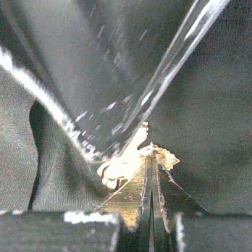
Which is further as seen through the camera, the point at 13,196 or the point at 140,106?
the point at 13,196

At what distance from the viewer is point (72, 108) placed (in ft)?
0.275

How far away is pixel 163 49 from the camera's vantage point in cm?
6.8

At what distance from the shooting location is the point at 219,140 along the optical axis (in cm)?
14.4

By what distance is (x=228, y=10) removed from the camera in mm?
124

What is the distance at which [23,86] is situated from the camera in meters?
0.145

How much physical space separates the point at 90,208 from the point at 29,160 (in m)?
0.042

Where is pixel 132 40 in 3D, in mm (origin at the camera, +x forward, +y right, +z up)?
(67, 2, 20)

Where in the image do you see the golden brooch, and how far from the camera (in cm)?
(120,166), 15.5 cm

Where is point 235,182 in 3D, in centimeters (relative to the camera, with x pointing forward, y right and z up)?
(14.0, 5.6, -2.9)

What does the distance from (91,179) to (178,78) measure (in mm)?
72

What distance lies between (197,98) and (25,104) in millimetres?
86

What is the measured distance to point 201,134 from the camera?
5.72 inches

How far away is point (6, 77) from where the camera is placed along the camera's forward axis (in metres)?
0.146

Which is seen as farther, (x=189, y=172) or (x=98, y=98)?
(x=189, y=172)

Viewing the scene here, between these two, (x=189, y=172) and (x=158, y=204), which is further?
(x=189, y=172)

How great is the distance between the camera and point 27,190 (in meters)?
0.156
